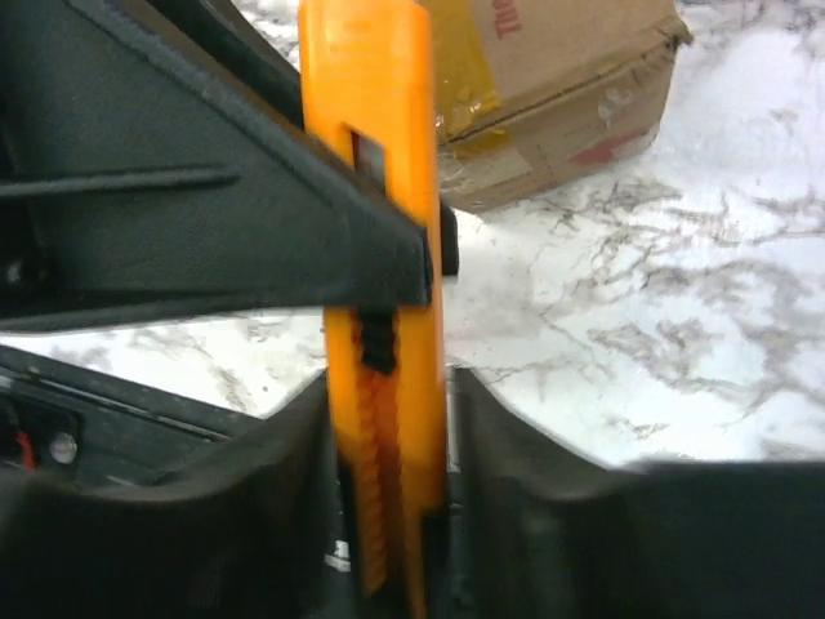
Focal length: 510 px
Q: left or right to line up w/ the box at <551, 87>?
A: Right.
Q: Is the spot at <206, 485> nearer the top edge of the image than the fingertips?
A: No.
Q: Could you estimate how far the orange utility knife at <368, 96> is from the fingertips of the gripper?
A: 8.4cm.
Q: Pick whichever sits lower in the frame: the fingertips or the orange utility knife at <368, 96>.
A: The fingertips.
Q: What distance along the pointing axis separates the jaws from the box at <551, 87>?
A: 10.7cm.
